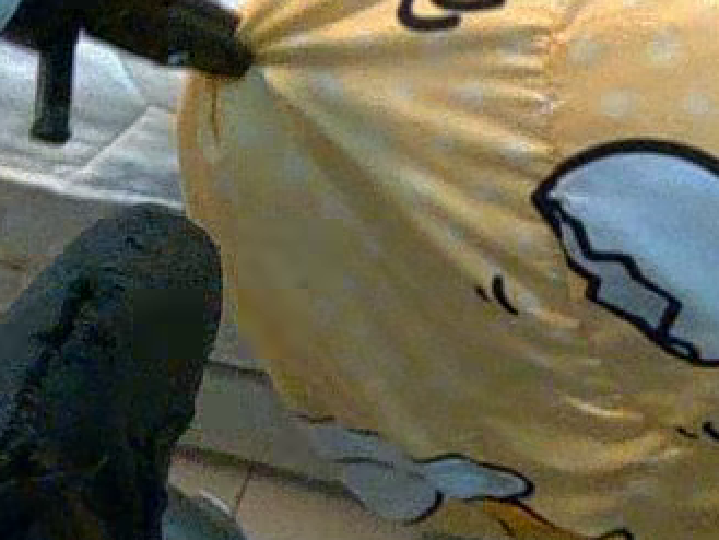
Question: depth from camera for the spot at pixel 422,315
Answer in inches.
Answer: 17 inches.

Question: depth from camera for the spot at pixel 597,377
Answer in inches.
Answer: 16 inches.

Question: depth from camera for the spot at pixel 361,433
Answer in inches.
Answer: 23 inches.

